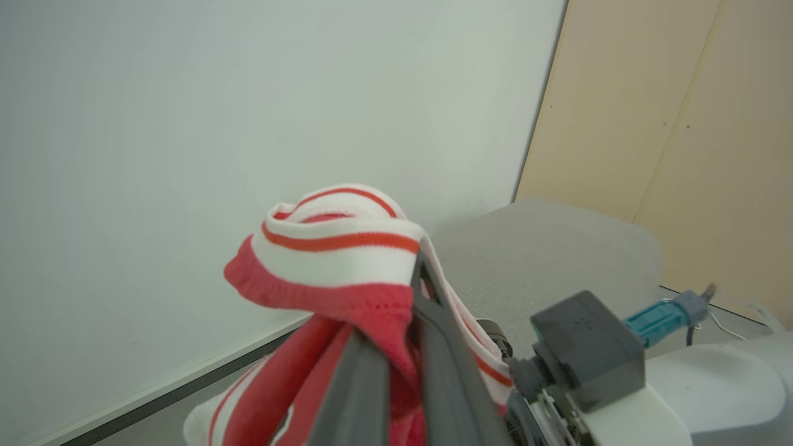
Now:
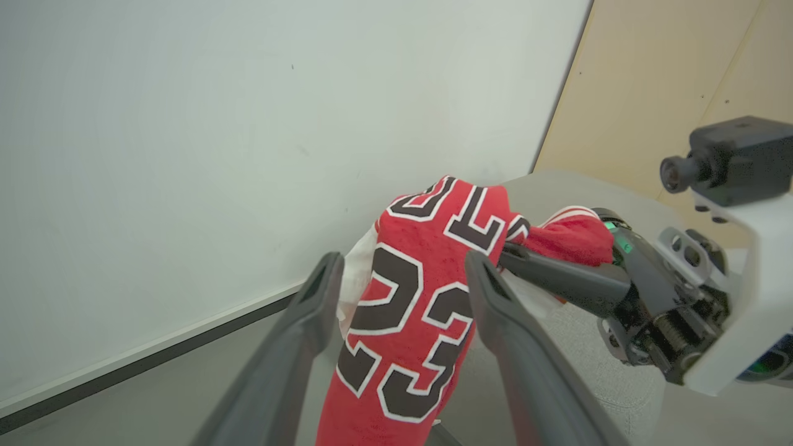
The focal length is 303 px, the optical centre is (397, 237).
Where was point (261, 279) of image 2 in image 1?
[258, 320]
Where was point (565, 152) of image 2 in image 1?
[545, 178]
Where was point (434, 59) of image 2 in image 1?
[413, 106]
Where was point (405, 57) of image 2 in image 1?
[386, 107]
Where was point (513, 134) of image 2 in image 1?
[495, 164]
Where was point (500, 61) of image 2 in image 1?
[476, 101]
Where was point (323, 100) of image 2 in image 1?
[312, 151]
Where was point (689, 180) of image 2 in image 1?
moved
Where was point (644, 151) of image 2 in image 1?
[617, 174]
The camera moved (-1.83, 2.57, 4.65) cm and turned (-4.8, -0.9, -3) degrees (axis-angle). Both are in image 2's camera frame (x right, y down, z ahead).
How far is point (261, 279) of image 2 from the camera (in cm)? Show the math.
Match in image 1: (258, 320)
Lens distortion: small
With the camera's turn undone = (258, 320) rotated by (4.8, 0.9, 3) degrees = (263, 286)
Disparity in y = 286 - 279 = 7 px, too small to triangulate
Depth ~ 75.7 cm
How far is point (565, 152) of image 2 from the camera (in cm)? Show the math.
Match in image 1: (545, 178)
Lens distortion: small
With the camera's turn undone = (545, 178) rotated by (4.8, 0.9, 3) degrees = (558, 159)
Disparity in x = 558 - 565 = -7 px, too small to triangulate
Depth ~ 143.0 cm
